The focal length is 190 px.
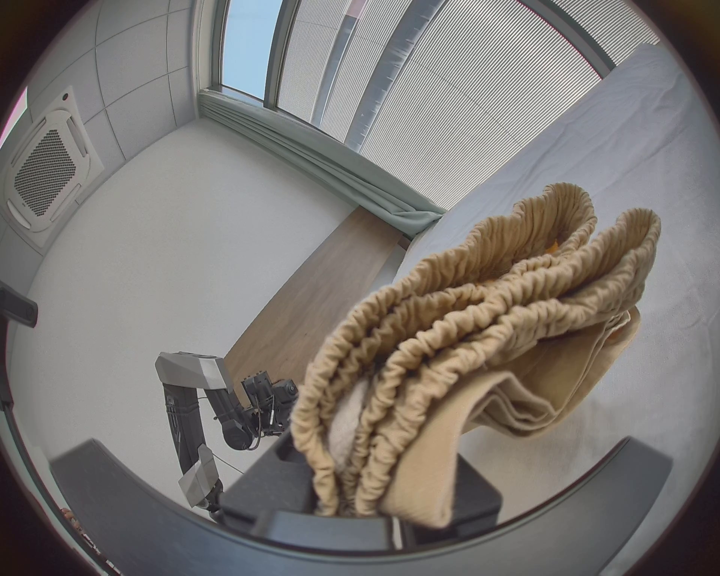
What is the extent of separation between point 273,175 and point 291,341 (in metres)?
1.197

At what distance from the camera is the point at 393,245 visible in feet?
4.346

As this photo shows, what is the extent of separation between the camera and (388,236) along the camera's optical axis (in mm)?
1342

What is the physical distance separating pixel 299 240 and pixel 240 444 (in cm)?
105.3

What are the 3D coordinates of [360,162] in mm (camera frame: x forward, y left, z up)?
(1089, -8, 790)

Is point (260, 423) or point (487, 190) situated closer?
point (260, 423)

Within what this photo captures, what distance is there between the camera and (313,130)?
106.1cm

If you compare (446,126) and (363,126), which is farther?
(363,126)

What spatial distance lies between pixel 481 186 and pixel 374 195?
0.650m

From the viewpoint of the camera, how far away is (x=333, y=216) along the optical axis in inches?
50.56

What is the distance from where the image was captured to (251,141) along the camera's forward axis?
132.3 centimetres

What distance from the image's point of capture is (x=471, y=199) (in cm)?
83.7

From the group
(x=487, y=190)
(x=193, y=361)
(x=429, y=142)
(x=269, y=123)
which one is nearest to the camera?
(x=193, y=361)

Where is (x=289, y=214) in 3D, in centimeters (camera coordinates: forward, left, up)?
(118.5, 45.5, 48.2)

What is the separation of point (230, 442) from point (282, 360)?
59.8cm

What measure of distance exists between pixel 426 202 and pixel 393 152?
370 mm

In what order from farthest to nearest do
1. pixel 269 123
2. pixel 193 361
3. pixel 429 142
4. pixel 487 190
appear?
1. pixel 269 123
2. pixel 429 142
3. pixel 487 190
4. pixel 193 361

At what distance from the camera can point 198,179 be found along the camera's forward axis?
1.050 metres

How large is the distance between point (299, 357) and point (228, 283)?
551 mm

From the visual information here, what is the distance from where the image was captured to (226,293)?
0.902 m

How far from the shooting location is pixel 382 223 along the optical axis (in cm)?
137.3

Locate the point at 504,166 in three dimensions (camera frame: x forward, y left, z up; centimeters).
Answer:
(67.7, -67.4, 56.6)

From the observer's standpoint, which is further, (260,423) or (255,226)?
(255,226)
